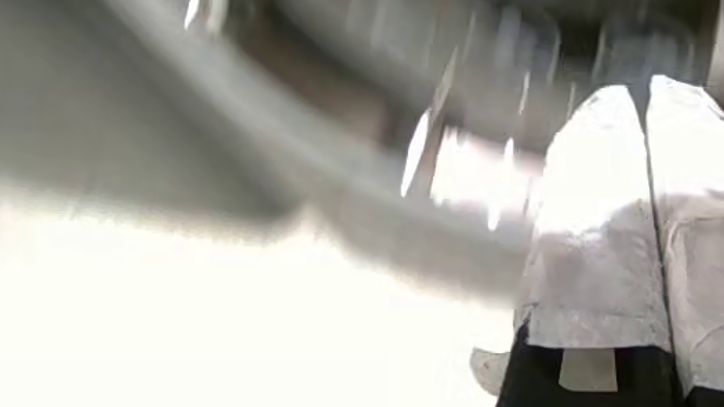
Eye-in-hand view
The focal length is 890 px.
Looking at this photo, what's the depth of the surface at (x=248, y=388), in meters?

Roughly 1.123 m.

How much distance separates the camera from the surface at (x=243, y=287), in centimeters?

119.0 cm or so.

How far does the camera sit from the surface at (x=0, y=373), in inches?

Somewhere near 49.3 in.

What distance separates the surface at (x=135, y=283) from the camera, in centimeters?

The surface at (x=135, y=283) sits about 124.6 cm away.

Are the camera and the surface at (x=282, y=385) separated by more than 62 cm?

Yes.

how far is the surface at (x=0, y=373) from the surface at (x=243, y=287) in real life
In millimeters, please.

Just about 318 mm.

